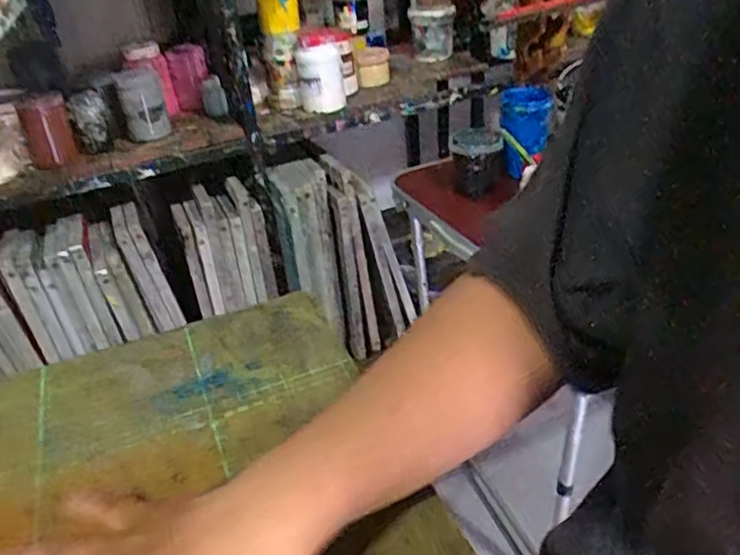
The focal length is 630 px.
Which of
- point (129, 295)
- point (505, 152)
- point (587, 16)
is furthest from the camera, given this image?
point (587, 16)

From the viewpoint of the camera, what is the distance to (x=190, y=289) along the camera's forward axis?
4.545ft

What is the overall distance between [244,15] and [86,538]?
128.8cm

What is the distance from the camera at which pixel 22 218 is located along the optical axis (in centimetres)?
123.0

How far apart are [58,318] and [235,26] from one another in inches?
27.53

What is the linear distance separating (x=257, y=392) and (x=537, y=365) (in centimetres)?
18.2

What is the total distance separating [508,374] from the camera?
317 millimetres

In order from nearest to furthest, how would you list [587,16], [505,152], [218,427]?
[218,427] < [505,152] < [587,16]

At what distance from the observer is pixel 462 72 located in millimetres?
1590

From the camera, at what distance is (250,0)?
1347 millimetres

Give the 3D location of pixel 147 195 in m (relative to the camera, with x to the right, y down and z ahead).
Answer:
(-0.473, -0.174, 1.340)

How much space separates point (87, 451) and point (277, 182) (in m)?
1.12

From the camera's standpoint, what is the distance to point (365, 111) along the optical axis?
138.0cm

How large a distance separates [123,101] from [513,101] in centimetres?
75.2

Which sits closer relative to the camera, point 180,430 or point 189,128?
point 180,430

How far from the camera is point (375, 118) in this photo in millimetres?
1392

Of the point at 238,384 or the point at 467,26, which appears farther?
the point at 467,26

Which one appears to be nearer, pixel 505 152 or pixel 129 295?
pixel 505 152

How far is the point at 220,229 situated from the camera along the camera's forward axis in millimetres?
1342

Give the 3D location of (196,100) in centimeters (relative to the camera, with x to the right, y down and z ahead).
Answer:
(-40.1, -40.9, 145.1)

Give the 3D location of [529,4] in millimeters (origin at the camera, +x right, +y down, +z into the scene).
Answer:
(330, -566, 1307)

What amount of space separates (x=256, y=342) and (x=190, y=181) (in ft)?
3.26

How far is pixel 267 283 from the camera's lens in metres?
1.49
